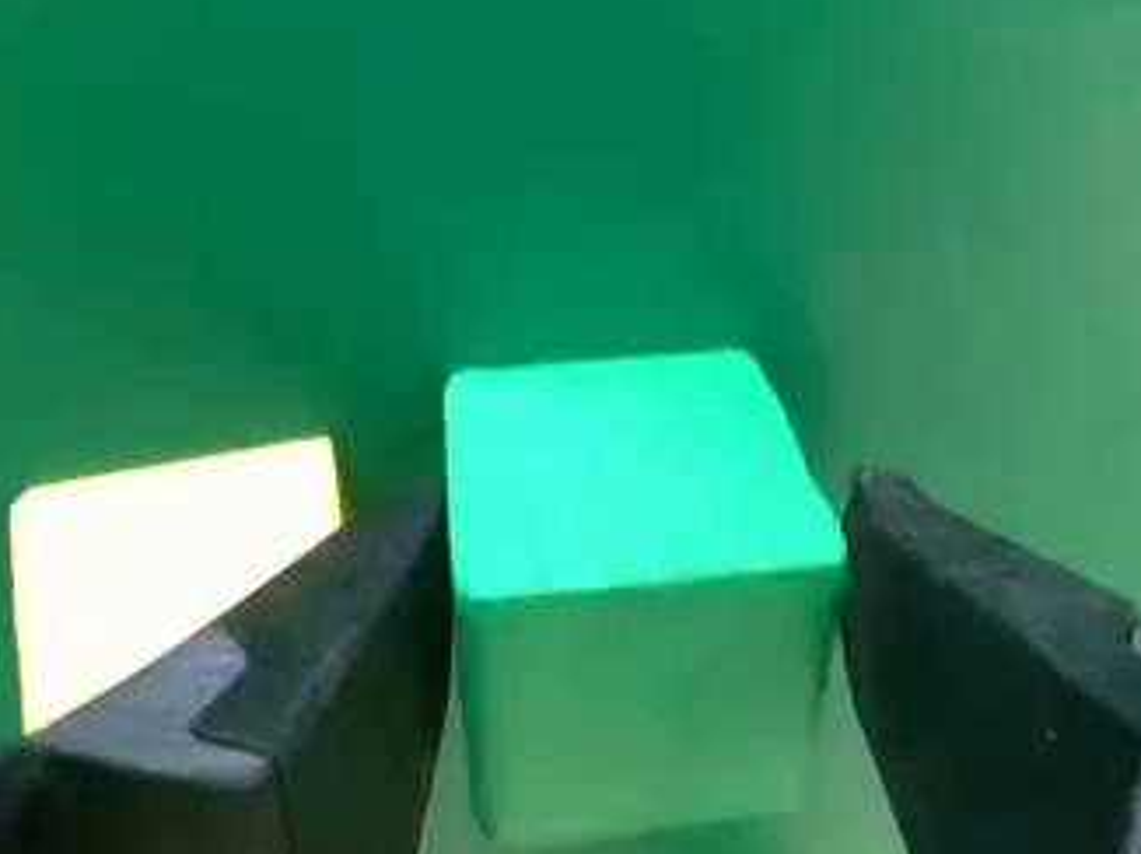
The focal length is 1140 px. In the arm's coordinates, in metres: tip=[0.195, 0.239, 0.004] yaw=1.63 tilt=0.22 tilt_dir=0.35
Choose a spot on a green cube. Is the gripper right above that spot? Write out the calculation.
Green cube: at (638, 565)
Spot straight below the gripper: (656, 514)
Error right in the picture ≈ -0.004 m
Error up in the picture ≈ 0.009 m (measured in the arm's xy plane; from this camera angle, the point appears below the landing spot)
Picture right, in the arm's axes = (cos(yaw), sin(yaw)) = (cos(1.63), sin(1.63)) = (-0.059, 0.998)
Picture up, in the arm's axes = (-sin(yaw), cos(yaw)) = (-0.998, -0.059)
Move = error right × picture right + error up × picture up = -0.004 × (-0.059, 0.998) + 0.009 × (-0.998, -0.059) = (-0.009, -0.005) m
Goal = tip + move = (0.195, 0.239) + (-0.009, -0.005) = (0.186, 0.234) m
Length of the move = √((-0.009)² + (-0.005)²) = 0.010 m
Lined up (within 0.02 m)? 0.010 < 0.02, so yes
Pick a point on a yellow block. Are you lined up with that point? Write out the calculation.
Yellow block: at (176, 565)
Spot straight below the gripper: (656, 514)
Error right in the picture ≈ -0.046 m
Error up in the picture ≈ -0.004 m
Picture right, in the arm's axes = (cos(yaw), sin(yaw)) = (cos(1.63), sin(1.63)) = (-0.059, 0.998)
Picture up, in the arm's axes = (-sin(yaw), cos(yaw)) = (-0.998, -0.059)
Move = error right × picture right + error up × picture up = -0.046 × (-0.059, 0.998) + (-0.004) × (-0.998, -0.059) = (0.007, -0.046) m
Goal = tip + move = (0.195, 0.239) + (0.007, -0.046) = (0.202, 0.193) m
Length of the move = √(0.007² + (-0.046)²) = 0.047 m
Lined up (within 0.02 m)? 0.047 ≥ 0.02, so no
